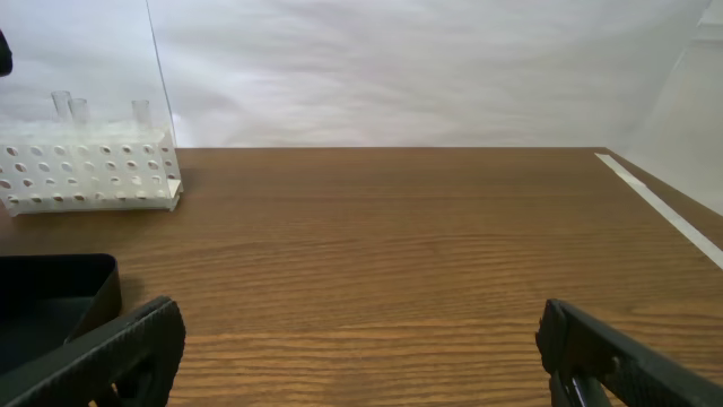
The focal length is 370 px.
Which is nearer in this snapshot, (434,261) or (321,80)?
(434,261)

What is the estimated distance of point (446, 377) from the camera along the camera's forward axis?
27.9 cm

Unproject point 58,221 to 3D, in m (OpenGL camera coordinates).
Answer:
(-0.344, -0.016, -0.418)

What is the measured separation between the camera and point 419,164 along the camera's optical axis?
59.4cm

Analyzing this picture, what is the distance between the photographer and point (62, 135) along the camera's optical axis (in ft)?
1.314

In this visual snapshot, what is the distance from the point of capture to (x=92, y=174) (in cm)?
40.7

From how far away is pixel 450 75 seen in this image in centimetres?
59.0

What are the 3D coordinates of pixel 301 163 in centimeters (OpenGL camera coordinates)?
(-9.1, 6.8, -57.5)

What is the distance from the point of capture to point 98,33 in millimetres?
501

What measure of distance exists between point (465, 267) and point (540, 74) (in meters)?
0.405

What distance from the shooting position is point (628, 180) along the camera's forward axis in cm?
58.8

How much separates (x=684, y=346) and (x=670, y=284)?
0.091 m

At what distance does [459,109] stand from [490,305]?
383mm

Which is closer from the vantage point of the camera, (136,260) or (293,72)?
(136,260)

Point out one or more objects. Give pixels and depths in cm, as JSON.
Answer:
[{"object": "rack", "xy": [90, 172], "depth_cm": 40.6}, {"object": "tray", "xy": [51, 288], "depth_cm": 31.7}, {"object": "pale tape strip", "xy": [661, 209], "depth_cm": 51.3}]

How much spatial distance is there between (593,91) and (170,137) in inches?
26.47

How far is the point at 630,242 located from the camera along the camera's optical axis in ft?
1.451

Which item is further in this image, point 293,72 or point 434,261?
point 293,72
